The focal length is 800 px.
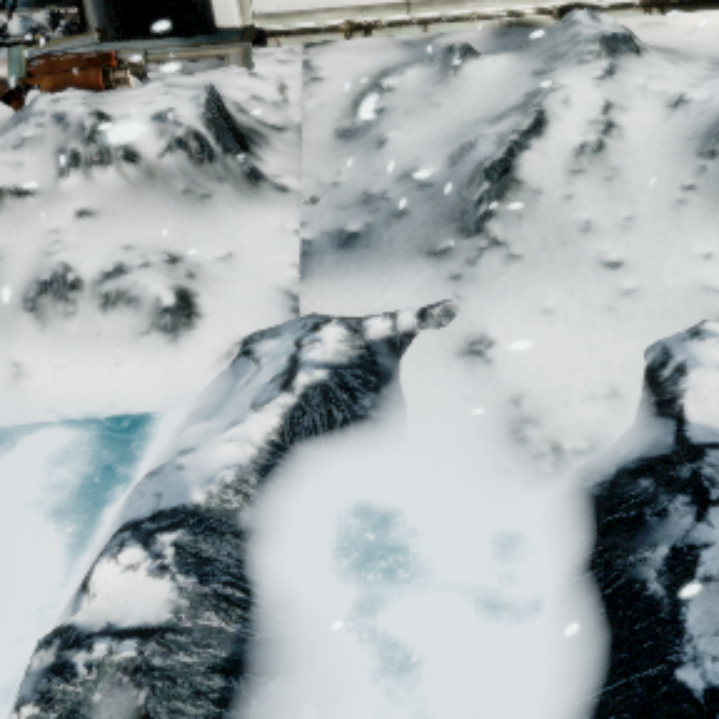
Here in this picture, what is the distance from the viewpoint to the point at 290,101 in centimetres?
869

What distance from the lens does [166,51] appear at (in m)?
9.19

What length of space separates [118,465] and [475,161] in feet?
12.0

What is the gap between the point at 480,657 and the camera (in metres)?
3.89

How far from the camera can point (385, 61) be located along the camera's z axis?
901 cm

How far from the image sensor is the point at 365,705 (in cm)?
368

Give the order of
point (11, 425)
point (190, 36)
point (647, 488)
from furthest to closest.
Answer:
point (190, 36), point (11, 425), point (647, 488)

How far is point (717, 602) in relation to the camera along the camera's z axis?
3358 millimetres

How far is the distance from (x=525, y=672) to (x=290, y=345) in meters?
2.77

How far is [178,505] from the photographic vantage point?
446 centimetres

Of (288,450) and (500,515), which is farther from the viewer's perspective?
(288,450)

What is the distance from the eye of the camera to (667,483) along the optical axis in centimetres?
404

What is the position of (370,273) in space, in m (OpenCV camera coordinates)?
(0.11, -0.67, 6.35)

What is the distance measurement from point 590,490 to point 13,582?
3.23 meters

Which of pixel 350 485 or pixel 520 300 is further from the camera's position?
pixel 520 300

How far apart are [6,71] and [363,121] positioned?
406cm

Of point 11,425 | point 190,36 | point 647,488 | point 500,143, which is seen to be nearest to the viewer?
point 647,488

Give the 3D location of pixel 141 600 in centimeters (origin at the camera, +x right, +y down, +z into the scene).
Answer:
(-102, 114, 379)

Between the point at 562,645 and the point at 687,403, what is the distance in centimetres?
185

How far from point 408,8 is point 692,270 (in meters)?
5.46

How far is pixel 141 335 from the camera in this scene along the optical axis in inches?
235

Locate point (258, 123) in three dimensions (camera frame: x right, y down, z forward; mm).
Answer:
(-963, -2293, 8042)

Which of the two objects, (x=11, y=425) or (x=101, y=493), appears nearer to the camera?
(x=101, y=493)
